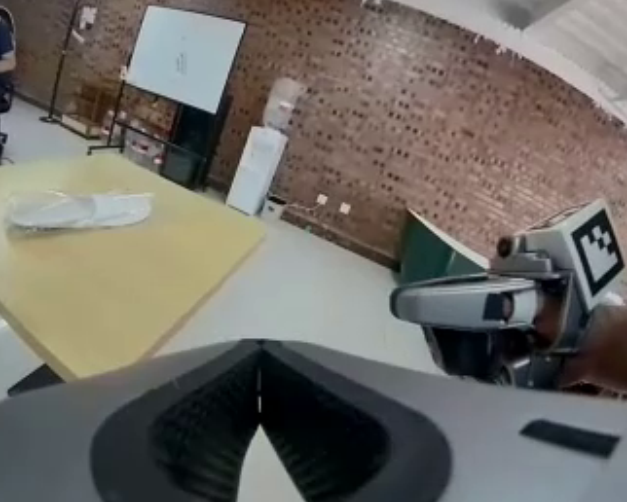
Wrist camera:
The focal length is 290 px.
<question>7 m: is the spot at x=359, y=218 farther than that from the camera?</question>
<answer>no</answer>
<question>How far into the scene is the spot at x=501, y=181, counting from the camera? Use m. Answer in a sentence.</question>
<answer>The camera is separated from the spot at x=501, y=181 by 2.72 m.</answer>
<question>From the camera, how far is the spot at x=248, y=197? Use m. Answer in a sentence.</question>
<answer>From where the picture was taken, the spot at x=248, y=197 is about 2.79 m away.</answer>
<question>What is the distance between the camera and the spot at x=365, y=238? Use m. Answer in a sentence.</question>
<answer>In this image, the depth of the spot at x=365, y=238 is roughly 3.09 m.</answer>
